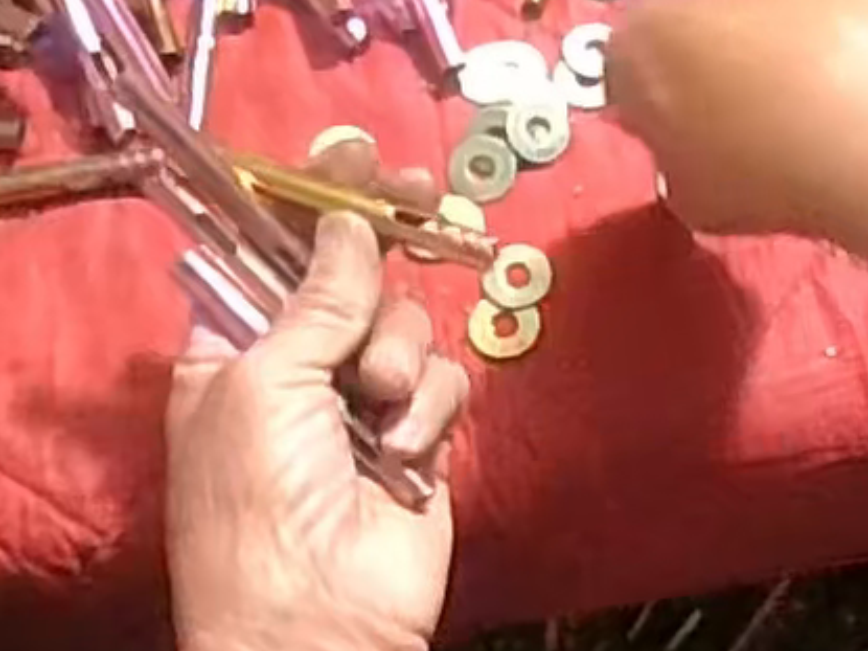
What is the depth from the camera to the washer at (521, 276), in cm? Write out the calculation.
Edges: (481, 276), (553, 276)
Real span parallel to the image plane ≈ 2.2 cm
Span in pixels = 553 - 481 = 72 px
Focal length ≈ 1380 px
Distance = focal length × real span / span in pixels = 1380 × 2.2 / 72 = 42.2 cm
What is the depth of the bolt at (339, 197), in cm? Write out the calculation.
Edges: (225, 154), (496, 255)
Real span parallel to the image plane ≈ 7.6 cm
Span in pixels = √((496 - 225)² + (255 - 154)²) = 289 px
Distance = focal length × real span / span in pixels = 1380 × 7.6 / 289 = 36.3 cm
